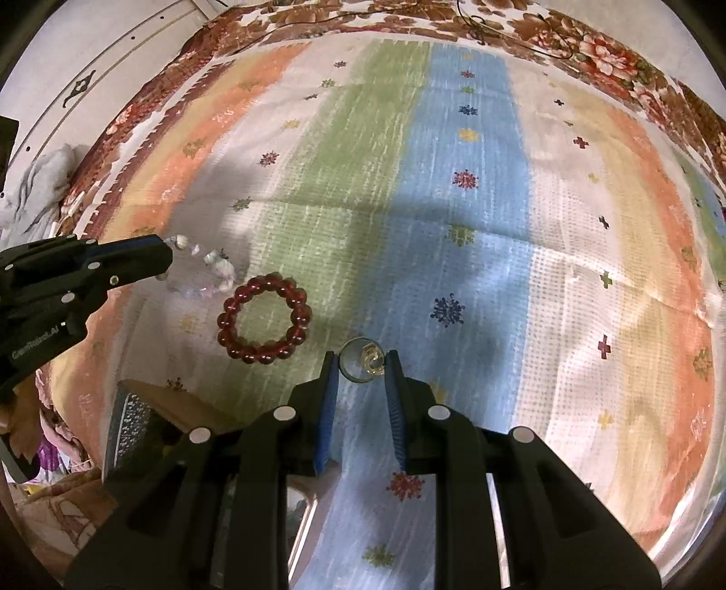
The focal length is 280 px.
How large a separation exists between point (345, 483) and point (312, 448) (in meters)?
0.112

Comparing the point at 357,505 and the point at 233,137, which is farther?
the point at 233,137

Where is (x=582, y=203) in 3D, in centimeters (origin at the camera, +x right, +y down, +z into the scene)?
(20.6, -8.5, 19.1)

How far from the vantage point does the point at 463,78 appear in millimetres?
275

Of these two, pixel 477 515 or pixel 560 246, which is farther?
pixel 560 246

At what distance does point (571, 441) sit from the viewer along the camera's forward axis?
133 millimetres

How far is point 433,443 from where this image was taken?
71mm

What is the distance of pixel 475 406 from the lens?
15.5 cm

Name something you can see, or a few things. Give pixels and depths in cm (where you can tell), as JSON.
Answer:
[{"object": "clear stone", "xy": [368, 361]}, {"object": "red bead bracelet", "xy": [264, 320]}, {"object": "striped cloth", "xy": [454, 204], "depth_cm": 20.6}]

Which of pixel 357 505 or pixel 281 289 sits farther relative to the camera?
pixel 281 289

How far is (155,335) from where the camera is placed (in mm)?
196

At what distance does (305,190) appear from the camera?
0.229 m

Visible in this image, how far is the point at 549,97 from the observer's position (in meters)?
0.256

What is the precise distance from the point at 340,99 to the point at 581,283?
31.8 centimetres

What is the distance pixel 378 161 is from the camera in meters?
0.230

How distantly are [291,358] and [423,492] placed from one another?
12.6 centimetres

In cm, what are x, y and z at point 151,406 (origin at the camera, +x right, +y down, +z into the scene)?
(-12.0, 6.4, 11.4)

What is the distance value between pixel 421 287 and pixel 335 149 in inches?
6.25
